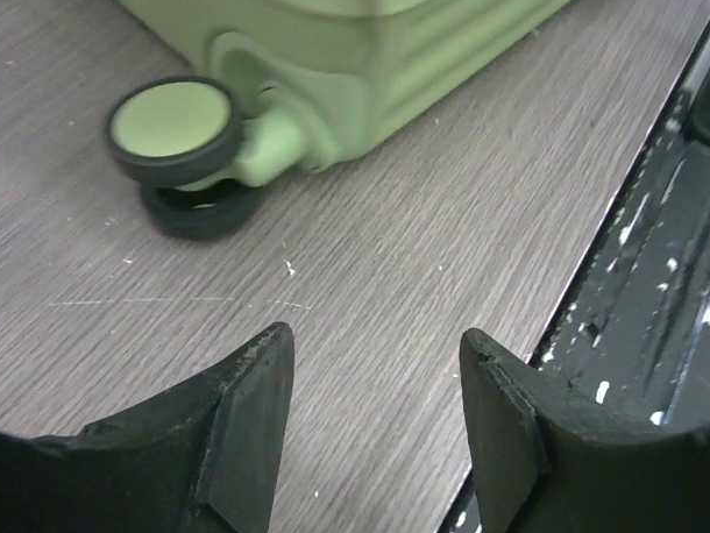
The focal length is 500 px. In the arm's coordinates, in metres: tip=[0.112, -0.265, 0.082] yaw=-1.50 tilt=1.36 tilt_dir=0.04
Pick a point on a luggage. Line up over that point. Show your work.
Luggage: at (324, 68)
Where the gripper would land: (354, 398)
Gap right in the picture: about -0.021 m
Gap up in the picture: about 0.099 m
Picture right, in the arm's axes = (cos(yaw), sin(yaw)) = (cos(-1.50), sin(-1.50)) = (0.071, -0.997)
Picture up, in the arm's axes = (-sin(yaw), cos(yaw)) = (0.997, 0.071)
Move = gap right * picture right + gap up * picture up = -0.021 * (0.071, -0.997) + 0.099 * (0.997, 0.071) = (0.097, 0.028) m
Target = tip + move = (0.112, -0.265) + (0.097, 0.028) = (0.209, -0.237) m
Length of the move = sqrt(0.097^2 + 0.028^2) = 0.101 m
Lined up before moving (within 0.02 m)? 0.101 >= 0.02, so no
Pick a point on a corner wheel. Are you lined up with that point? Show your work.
Corner wheel: at (172, 135)
Where the gripper would land: (354, 398)
Gap right in the picture: about -0.078 m
Gap up in the picture: about 0.086 m
Picture right, in the arm's axes = (cos(yaw), sin(yaw)) = (cos(-1.50), sin(-1.50)) = (0.071, -0.997)
Picture up, in the arm's axes = (-sin(yaw), cos(yaw)) = (0.997, 0.071)
Move = gap right * picture right + gap up * picture up = -0.078 * (0.071, -0.997) + 0.086 * (0.997, 0.071) = (0.080, 0.084) m
Target = tip + move = (0.112, -0.265) + (0.080, 0.084) = (0.192, -0.181) m
Length of the move = sqrt(0.080^2 + 0.084^2) = 0.116 m
Lined up (within 0.02 m)? 0.116 >= 0.02, so no
